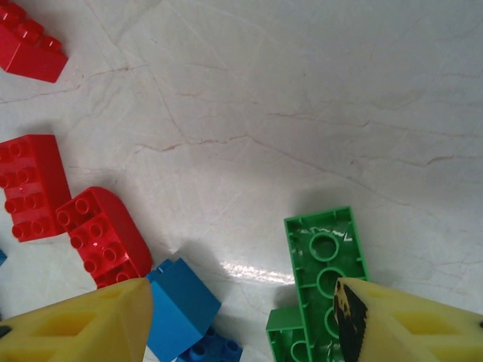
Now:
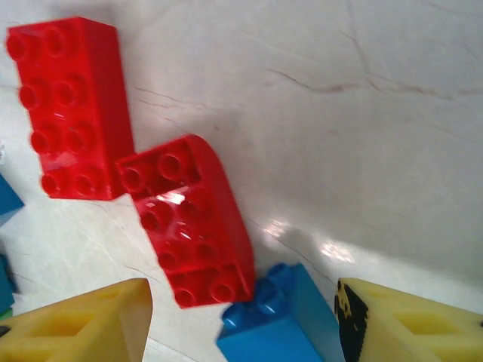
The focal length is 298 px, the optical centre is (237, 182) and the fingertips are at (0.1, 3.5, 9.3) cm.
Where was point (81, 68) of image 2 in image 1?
[31, 161]
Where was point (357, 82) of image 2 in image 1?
[180, 142]
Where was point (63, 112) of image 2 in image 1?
[23, 187]
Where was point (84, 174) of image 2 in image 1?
[37, 221]
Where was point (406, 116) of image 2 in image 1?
[208, 155]
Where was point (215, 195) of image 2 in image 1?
[111, 219]
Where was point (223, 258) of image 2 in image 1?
[121, 257]
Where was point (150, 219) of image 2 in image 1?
[77, 241]
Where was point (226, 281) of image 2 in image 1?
[124, 271]
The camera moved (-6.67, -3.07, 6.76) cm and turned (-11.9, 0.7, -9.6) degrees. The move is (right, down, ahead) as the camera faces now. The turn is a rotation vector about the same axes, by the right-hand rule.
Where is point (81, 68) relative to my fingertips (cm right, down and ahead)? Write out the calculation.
Match in image 1: (31, 161)
Lens distortion: small
With the camera's turn undone = (31, 161) rotated by (11.9, -0.7, 9.6) degrees = (27, 60)
Shift in x = 27 - 81 = -54 px
Pixels from centre = 27 - 237 = -210 px
Depth = (focal length * move right - pixels from centre * move ahead) / shift = (298 * (-6.67) - (-210) * 6.76) / (-54) = (-1987.66 - (-1419.6)) / (-54) = -568.06 / (-54) = 10.5 cm
Right of the camera: about -5.6 cm
Down from the camera: about -4.1 cm
Offset = (right, down, depth) - fingertips = (-5.6, -4.1, 10.5) - (0.1, 3.5, 9.3) = (-5.7, -7.6, 1.2) cm
Between the fingers? no
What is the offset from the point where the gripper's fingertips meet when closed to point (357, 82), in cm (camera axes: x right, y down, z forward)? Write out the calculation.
Match in image 1: (180, 142)
Lens distortion: small
With the camera's turn undone = (180, 142) rotated by (11.9, -0.7, 9.6) degrees = (186, 66)
Shift in x = 186 - 357 = -171 px
Pixels from centre = 186 - 237 = -51 px
Depth = (focal length * move right - pixels from centre * move ahead) / shift = (298 * (-6.67) - (-51) * 6.76) / (-171) = (-1987.66 - (-344.76)) / (-171) = -1642.9 / (-171) = 9.6 cm
Right of the camera = (x - centre x) * depth / focal length = (357 - 237) * 9.6 / 298 = 3.9 cm
Down from the camera = (y - centre y) * depth / focal length = (82 - 182) * 9.6 / 298 = -3.2 cm
Offset = (right, down, depth) - fingertips = (3.9, -3.2, 9.6) - (0.1, 3.5, 9.3) = (3.8, -6.7, 0.3) cm
Between the fingers? no
